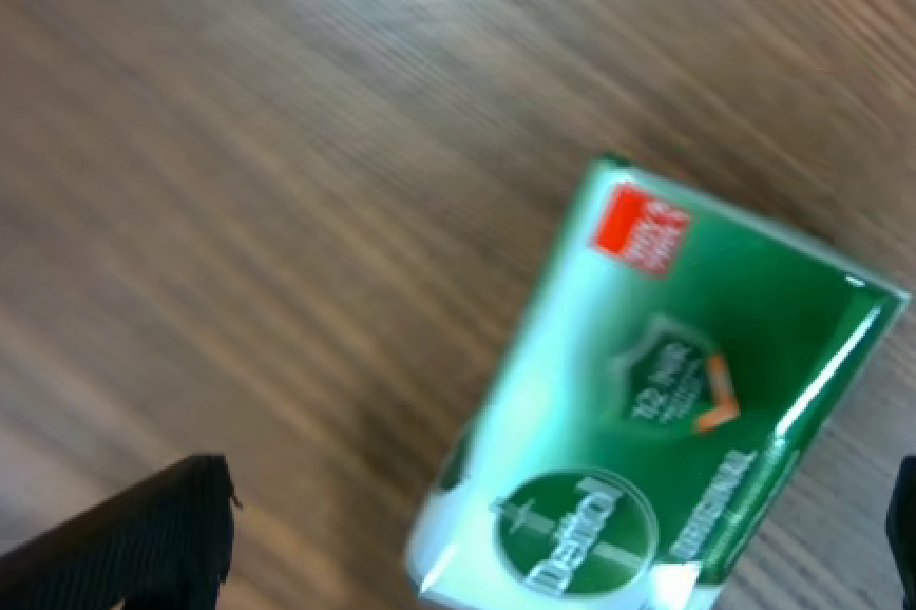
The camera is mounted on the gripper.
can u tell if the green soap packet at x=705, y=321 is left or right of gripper Right.
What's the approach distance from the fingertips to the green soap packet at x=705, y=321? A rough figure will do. Approximately 3 centimeters.
